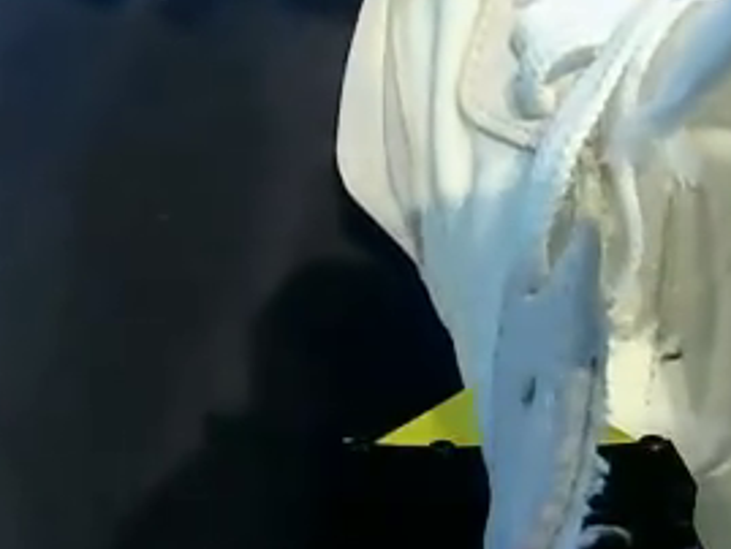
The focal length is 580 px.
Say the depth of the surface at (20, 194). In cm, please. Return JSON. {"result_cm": 25.8}
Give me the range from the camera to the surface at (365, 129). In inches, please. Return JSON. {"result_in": 5.4}
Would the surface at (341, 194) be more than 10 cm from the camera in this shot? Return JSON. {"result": true}
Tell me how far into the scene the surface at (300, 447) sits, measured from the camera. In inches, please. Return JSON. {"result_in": 9.2}
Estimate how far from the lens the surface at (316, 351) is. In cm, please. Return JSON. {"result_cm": 23.8}
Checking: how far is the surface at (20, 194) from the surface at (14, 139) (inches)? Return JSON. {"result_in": 1.2}
